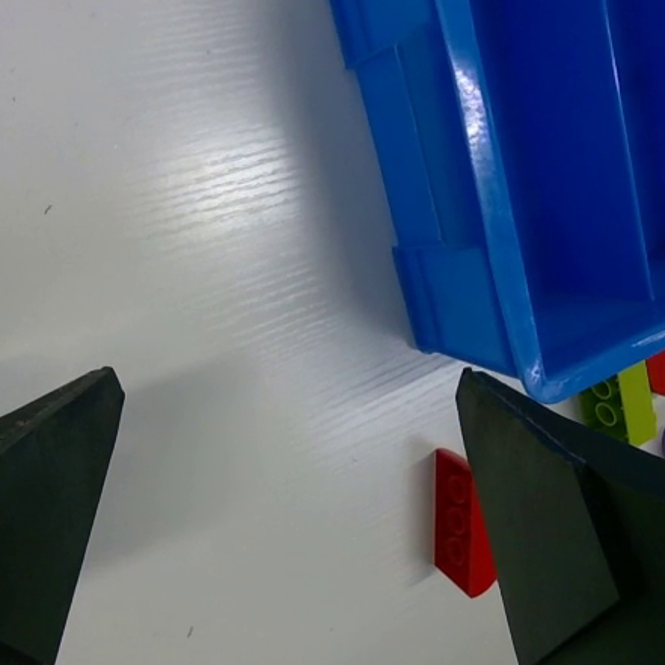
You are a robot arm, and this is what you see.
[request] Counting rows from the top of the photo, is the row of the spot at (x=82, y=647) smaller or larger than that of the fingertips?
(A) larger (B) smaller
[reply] A
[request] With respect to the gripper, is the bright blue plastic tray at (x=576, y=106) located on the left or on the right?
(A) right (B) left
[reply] A
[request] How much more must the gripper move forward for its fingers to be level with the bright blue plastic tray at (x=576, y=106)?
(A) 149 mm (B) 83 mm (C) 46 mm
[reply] A
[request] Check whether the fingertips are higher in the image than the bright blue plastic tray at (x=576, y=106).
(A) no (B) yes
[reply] A
